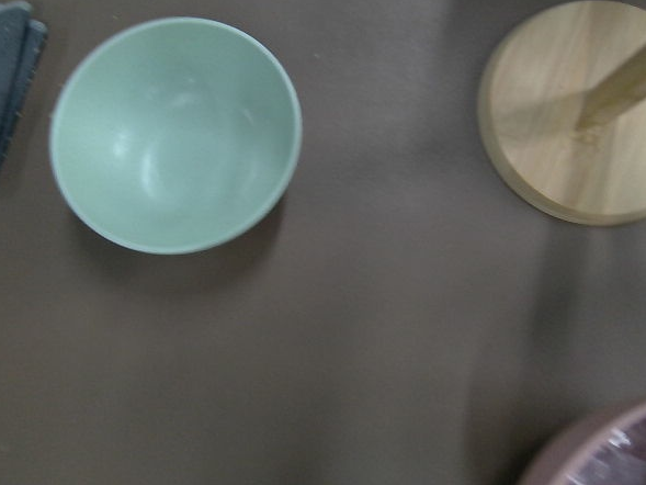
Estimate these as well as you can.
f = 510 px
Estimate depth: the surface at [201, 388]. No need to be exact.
roughly 310 mm
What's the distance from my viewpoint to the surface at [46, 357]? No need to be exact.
roughly 314 mm
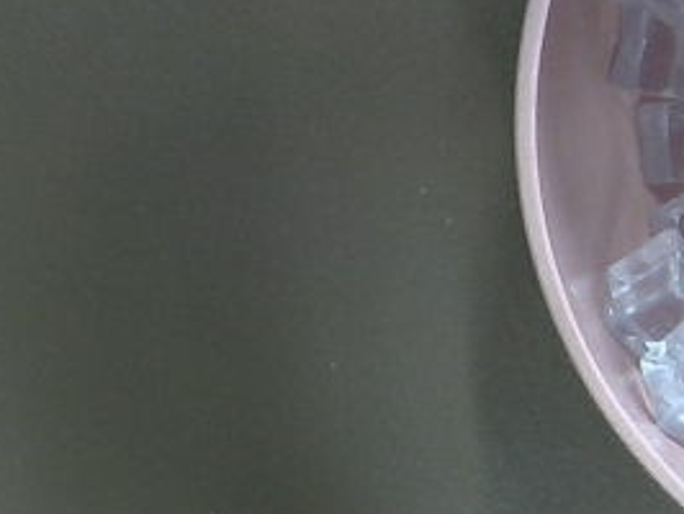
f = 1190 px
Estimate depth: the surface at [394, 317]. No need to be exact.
roughly 324 mm
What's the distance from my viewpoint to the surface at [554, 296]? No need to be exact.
roughly 223 mm
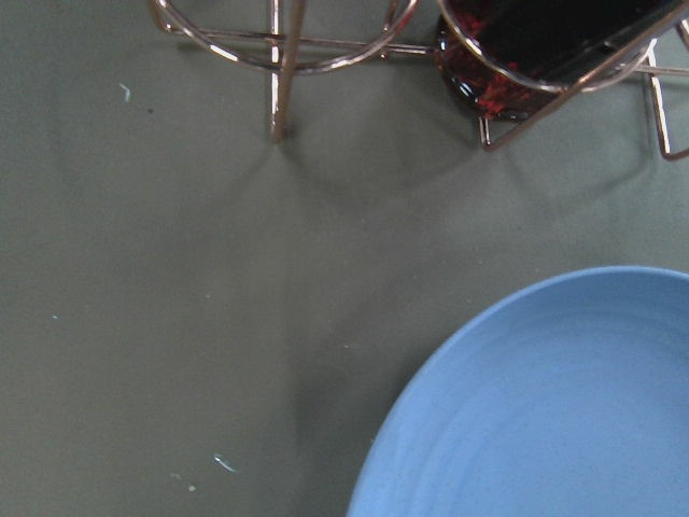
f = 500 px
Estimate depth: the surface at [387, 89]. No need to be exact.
roughly 216 mm
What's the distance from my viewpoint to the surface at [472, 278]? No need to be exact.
roughly 211 mm
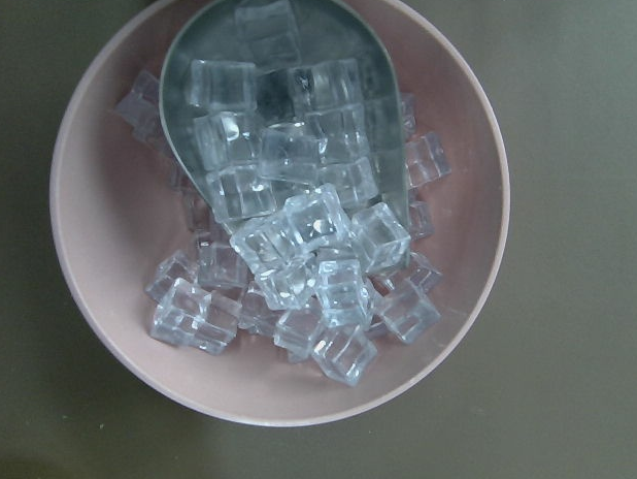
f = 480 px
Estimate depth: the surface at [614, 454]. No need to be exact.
roughly 356 mm
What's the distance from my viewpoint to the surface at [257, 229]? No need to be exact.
roughly 221 mm
